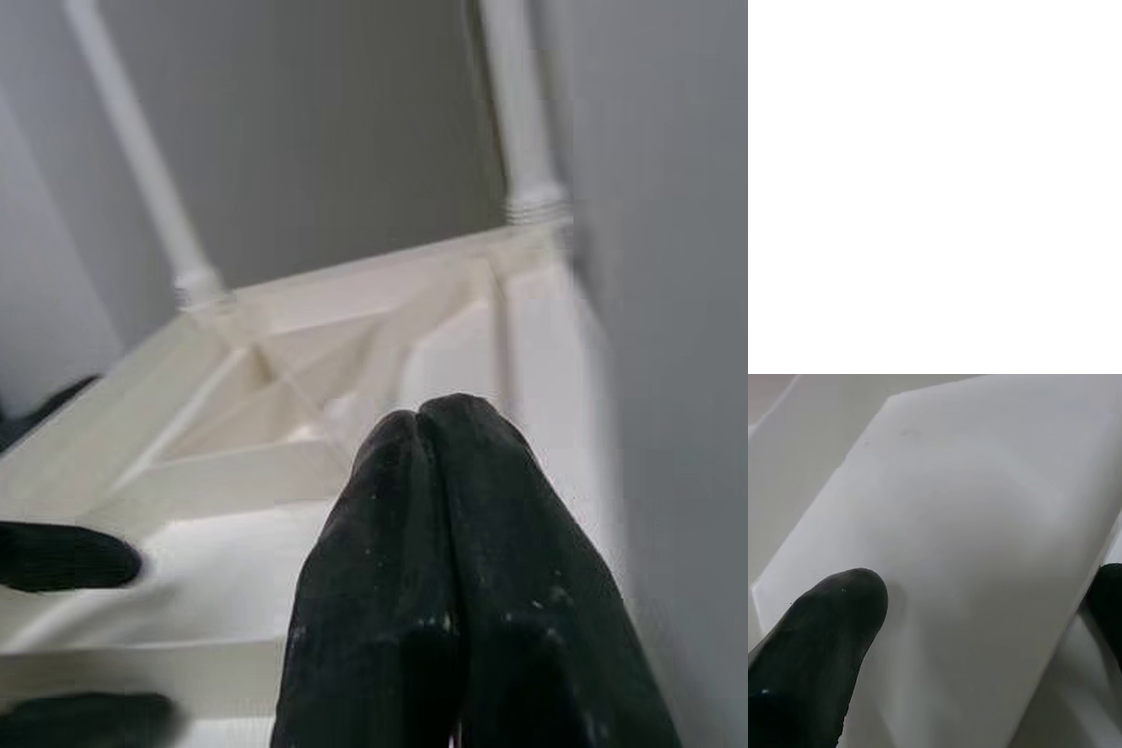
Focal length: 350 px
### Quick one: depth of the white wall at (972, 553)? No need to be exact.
It's roughly 12 cm from the lens.

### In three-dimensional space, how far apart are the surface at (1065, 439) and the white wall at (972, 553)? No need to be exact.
Best guess: 5 cm.

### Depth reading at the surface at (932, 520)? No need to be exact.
I'd say 13 cm.

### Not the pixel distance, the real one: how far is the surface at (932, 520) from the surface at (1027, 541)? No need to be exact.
Just about 4 cm.

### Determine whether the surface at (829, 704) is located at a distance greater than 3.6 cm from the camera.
Yes.

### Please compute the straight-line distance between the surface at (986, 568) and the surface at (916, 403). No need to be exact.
Just about 10 cm.

